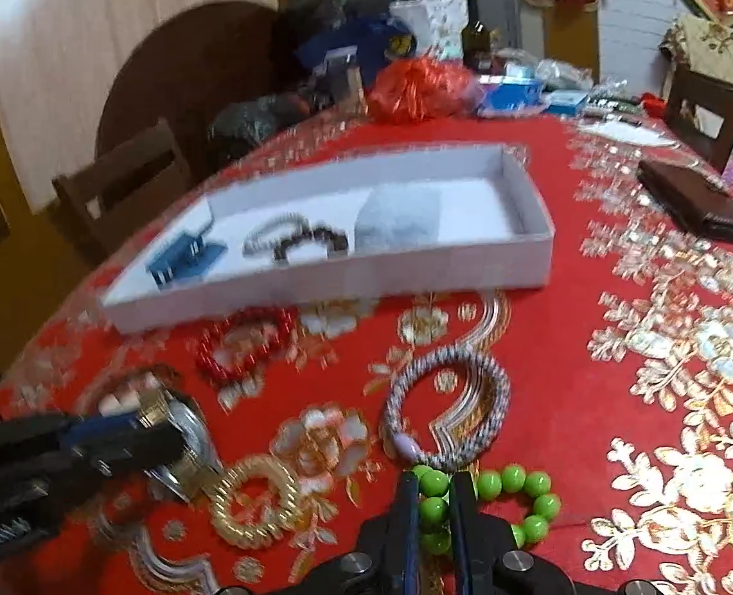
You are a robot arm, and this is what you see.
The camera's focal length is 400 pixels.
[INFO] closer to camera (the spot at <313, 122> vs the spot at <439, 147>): spot at <439, 147>
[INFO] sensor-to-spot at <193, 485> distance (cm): 15.0
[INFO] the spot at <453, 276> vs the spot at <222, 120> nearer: spot at <453, 276>
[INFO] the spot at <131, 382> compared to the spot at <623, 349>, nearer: spot at <623, 349>
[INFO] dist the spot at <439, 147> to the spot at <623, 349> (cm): 42.5
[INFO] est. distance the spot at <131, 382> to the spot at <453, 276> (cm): 22.3
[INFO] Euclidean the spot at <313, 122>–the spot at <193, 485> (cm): 91.8
